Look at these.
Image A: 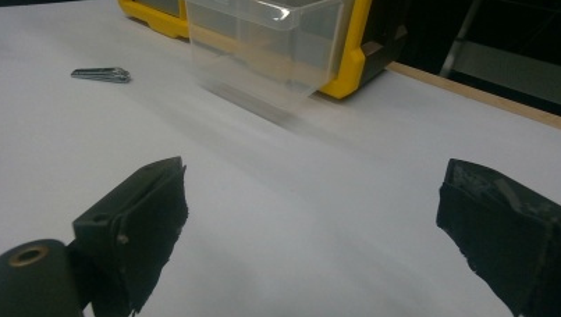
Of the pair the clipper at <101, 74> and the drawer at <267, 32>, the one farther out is the clipper.
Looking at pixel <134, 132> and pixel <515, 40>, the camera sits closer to pixel <134, 132>.
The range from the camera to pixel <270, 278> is 0.157 m.
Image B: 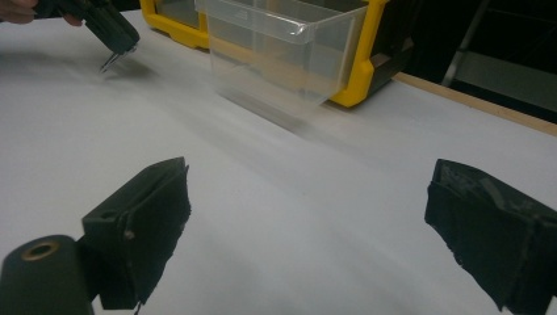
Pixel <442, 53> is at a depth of 1.418 m.
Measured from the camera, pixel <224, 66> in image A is 0.261 m away.
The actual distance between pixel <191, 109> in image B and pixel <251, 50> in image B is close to 0.090 m.
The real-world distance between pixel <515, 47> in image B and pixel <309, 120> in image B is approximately 1.493 m.
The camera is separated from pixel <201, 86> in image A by 0.314 m.
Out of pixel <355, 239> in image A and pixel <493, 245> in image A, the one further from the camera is pixel <355, 239> in image A.
